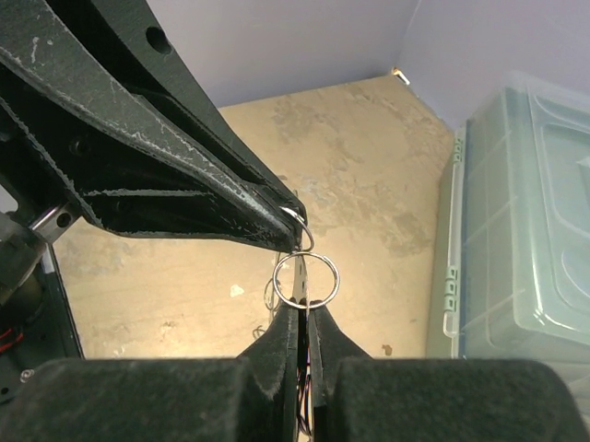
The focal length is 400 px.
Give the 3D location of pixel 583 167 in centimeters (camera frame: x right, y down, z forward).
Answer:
(32.4, -6.1, 43.4)

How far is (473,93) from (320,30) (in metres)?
0.317

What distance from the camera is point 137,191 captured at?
5.71 inches

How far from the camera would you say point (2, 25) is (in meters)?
0.103

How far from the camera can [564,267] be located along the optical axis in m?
0.335

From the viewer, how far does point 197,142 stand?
0.139 m

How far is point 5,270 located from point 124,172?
28.1cm

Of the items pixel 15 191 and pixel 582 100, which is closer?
pixel 15 191

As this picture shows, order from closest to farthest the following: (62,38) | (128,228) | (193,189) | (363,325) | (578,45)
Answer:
(62,38), (193,189), (128,228), (363,325), (578,45)

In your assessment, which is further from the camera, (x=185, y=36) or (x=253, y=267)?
(x=185, y=36)

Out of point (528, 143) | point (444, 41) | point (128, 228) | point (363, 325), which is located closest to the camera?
point (128, 228)

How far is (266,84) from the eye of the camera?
77.1cm

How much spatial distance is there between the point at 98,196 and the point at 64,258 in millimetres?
409

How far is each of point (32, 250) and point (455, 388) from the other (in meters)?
0.422

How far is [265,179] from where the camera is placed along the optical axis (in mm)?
143

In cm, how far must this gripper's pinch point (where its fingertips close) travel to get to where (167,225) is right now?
6.6

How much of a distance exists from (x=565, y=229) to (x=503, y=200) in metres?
0.069

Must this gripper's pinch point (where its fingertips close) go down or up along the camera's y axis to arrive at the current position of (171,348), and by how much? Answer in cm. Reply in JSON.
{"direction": "down", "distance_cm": 10.7}

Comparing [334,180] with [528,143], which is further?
[334,180]

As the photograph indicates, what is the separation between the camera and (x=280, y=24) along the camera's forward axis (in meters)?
0.689

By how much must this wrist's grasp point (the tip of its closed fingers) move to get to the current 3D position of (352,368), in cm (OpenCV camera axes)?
(0.2, -2.5, -11.2)

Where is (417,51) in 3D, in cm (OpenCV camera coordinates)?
(26.3, -36.5, 84.9)

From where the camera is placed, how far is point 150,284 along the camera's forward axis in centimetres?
49.7

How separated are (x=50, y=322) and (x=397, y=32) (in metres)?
0.812

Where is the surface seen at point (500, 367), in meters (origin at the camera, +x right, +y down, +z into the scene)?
(0.017, 0.012, 0.033)

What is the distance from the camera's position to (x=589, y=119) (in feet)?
1.629

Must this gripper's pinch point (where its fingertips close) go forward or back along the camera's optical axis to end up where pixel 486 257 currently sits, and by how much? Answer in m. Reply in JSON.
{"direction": "forward", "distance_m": 0.262}
